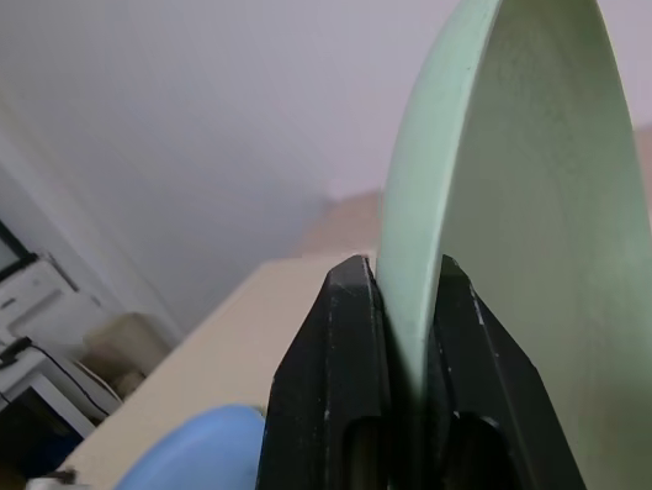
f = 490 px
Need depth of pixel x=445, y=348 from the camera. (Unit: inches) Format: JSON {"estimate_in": 2.5}
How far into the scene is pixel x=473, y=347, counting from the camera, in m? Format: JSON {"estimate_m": 0.062}
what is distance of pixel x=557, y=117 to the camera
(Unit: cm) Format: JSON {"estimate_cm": 16.1}
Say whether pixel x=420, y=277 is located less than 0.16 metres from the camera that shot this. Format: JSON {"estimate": true}
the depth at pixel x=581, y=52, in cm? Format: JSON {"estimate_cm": 15.5}
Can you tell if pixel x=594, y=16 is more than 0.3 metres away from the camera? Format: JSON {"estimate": false}
